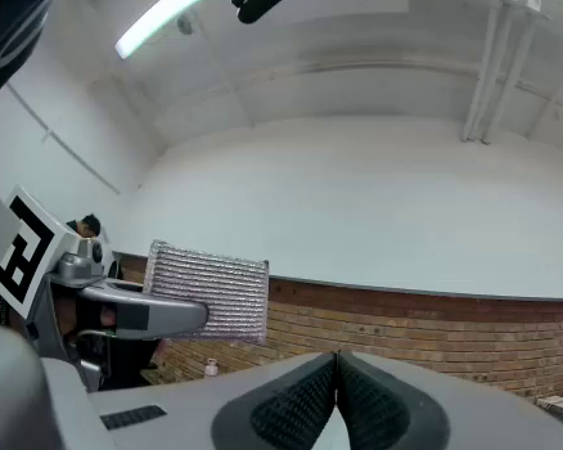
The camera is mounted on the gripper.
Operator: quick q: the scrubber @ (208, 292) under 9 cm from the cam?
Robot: No.
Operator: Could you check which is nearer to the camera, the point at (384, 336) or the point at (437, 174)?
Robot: point at (384, 336)
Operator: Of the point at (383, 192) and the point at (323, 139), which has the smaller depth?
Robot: point at (383, 192)
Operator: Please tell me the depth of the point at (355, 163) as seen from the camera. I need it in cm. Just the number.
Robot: 142.0
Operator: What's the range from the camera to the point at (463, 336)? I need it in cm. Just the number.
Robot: 64.1
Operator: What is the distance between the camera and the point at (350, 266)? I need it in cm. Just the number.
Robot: 101.4
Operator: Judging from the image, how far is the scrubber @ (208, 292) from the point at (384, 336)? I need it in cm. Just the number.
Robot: 106.0
